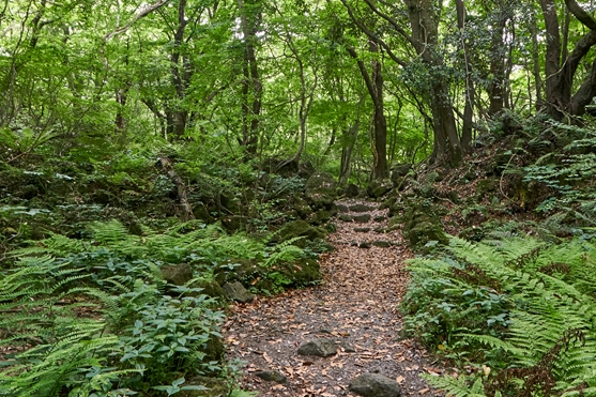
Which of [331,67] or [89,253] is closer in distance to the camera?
[89,253]

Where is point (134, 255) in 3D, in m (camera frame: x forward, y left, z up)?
(6.12, 1.92, -0.63)

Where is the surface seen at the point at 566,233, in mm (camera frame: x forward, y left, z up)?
(7270, -4428, -547)

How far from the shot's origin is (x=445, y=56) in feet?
41.1

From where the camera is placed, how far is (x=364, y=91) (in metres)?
19.1

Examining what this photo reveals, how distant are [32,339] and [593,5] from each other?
13289 millimetres

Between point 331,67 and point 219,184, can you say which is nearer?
point 219,184

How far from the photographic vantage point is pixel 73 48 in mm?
11402

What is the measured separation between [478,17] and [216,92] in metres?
7.61

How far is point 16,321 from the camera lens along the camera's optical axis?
3.51 metres

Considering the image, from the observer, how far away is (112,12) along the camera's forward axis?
1614 centimetres

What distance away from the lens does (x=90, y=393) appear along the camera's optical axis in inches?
126

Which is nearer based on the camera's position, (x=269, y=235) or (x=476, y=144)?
(x=269, y=235)

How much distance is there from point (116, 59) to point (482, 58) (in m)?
9.71

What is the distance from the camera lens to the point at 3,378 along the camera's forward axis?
9.22 ft

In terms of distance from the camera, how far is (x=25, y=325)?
12.7 feet

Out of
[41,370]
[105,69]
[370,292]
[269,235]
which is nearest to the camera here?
[41,370]

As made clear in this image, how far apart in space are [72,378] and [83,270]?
8.23 ft

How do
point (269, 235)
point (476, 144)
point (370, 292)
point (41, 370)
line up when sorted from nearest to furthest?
point (41, 370) → point (370, 292) → point (269, 235) → point (476, 144)

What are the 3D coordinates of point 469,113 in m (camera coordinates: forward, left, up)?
(13.41, -5.26, 2.61)

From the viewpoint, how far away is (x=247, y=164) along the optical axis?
1011 centimetres

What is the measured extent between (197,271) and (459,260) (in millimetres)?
3418

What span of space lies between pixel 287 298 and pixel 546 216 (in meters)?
5.05
